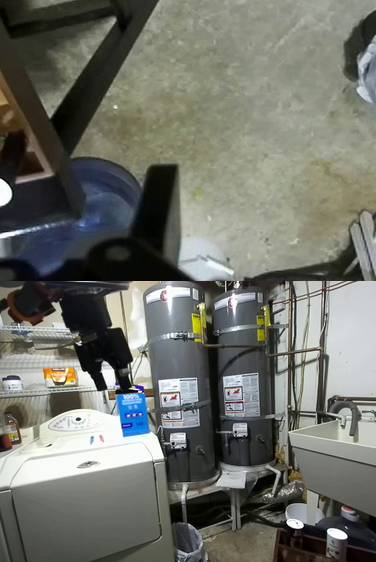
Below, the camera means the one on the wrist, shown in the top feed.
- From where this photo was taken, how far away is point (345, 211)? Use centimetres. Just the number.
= 172.2
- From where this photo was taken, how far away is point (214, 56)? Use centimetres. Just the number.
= 146.9
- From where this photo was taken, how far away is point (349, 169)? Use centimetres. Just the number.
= 164.5
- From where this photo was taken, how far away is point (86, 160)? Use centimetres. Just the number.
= 161.3
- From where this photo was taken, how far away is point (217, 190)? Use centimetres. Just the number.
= 169.3
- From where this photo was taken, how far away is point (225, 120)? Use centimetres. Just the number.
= 156.4
